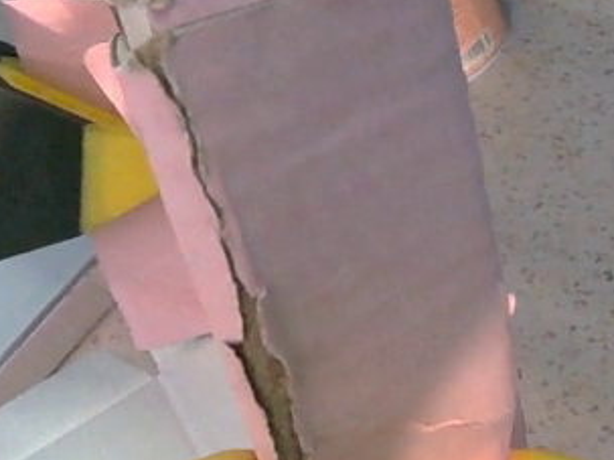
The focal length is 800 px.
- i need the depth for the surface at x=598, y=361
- 28.6 cm
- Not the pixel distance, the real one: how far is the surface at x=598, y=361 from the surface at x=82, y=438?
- 18.4 cm
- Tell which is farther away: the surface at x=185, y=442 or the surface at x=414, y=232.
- the surface at x=185, y=442
